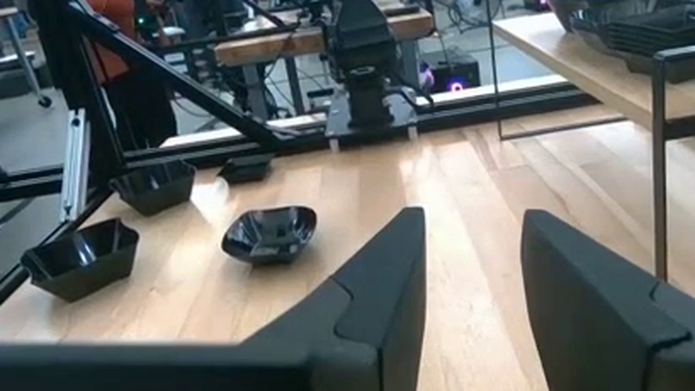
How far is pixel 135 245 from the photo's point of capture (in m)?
0.547

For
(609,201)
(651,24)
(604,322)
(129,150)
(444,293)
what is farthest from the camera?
(129,150)

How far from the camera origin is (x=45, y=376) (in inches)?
1.51

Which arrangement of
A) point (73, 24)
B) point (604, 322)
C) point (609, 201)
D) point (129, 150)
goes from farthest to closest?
point (129, 150) → point (73, 24) → point (609, 201) → point (604, 322)

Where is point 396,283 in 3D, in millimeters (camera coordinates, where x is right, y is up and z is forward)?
(7, -12, 75)

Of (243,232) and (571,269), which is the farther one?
(243,232)

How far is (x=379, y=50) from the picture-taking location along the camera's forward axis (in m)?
0.712

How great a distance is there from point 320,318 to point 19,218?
779 mm

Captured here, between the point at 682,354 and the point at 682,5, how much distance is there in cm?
38.5

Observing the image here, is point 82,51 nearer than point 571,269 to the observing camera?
No

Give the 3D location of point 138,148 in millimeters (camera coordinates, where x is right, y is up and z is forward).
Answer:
(-316, 74, 890)

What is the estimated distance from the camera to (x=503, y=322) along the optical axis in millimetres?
378

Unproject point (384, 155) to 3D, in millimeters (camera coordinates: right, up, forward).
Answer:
(50, 52, 711)

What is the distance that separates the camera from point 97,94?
0.759 metres

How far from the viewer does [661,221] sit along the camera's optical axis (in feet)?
0.942

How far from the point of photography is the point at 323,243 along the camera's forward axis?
0.530 metres

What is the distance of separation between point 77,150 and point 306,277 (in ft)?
1.325

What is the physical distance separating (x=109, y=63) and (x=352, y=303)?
0.844 meters

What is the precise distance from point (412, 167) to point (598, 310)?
23.46 inches

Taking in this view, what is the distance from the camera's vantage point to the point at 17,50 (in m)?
3.635

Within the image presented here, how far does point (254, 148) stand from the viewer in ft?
2.632

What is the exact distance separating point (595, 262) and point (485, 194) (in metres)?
0.492
